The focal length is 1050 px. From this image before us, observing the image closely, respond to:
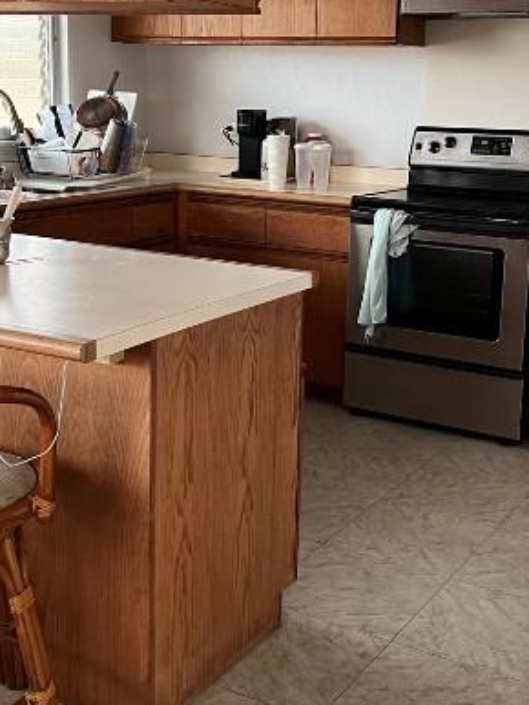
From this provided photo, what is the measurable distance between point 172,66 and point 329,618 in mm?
3346

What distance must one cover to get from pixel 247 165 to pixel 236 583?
284cm

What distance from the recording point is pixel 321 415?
4314mm

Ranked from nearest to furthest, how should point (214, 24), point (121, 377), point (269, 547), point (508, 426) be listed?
point (121, 377) < point (269, 547) < point (508, 426) < point (214, 24)

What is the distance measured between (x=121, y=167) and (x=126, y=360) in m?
2.85

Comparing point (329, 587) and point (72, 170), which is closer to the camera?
point (329, 587)

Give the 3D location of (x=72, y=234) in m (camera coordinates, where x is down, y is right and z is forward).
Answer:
(-0.46, -0.75, 4.12)

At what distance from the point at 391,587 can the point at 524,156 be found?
213 centimetres

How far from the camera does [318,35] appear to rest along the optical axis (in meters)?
4.44

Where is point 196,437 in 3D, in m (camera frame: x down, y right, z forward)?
(0.17, -0.14, 2.20)

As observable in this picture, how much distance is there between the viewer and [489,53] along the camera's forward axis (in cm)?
440

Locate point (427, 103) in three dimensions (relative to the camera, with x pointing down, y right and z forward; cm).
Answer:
(-110, 72, 458)

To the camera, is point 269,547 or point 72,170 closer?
point 269,547

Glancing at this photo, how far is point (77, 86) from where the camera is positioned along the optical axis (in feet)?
16.3

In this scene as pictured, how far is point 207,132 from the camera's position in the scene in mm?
5196

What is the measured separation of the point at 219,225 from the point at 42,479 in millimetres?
2737

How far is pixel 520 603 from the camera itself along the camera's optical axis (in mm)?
2823

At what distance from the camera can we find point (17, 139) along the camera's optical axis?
465cm

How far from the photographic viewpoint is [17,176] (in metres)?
4.58

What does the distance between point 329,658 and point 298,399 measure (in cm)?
62

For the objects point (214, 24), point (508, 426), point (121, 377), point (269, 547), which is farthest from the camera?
point (214, 24)

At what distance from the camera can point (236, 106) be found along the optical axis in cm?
509

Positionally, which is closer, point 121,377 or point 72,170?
point 121,377
